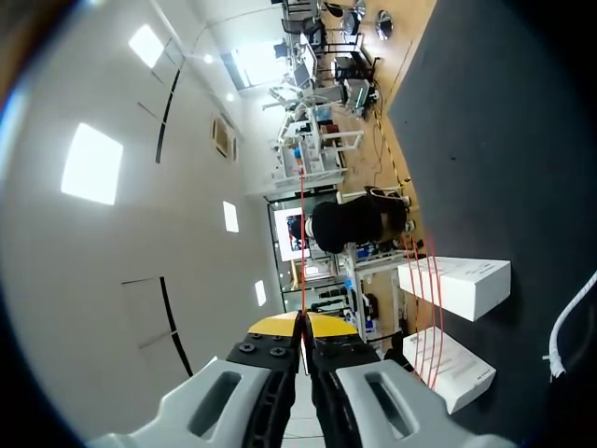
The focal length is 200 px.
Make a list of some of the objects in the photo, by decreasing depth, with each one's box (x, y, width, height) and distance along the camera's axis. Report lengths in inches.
- white metal frame: [306, 106, 59, 46], 107.3 in
- white metal frame: [337, 187, 76, 155], 74.4 in
- computer monitor: [294, 63, 18, 26], 69.0 in

